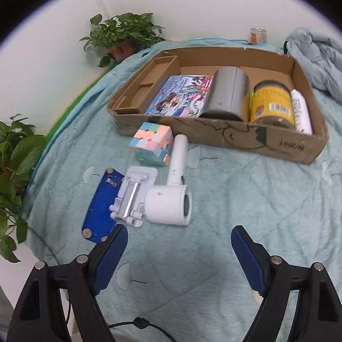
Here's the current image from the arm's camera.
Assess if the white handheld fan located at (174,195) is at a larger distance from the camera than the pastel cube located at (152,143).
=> No
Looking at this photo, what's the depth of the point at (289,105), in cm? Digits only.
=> 19.1
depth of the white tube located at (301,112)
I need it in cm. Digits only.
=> 21.4
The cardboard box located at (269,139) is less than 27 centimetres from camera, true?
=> Yes
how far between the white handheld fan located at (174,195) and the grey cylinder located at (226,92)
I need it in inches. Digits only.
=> 7.3
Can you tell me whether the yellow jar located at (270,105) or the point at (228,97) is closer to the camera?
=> yellow jar located at (270,105)
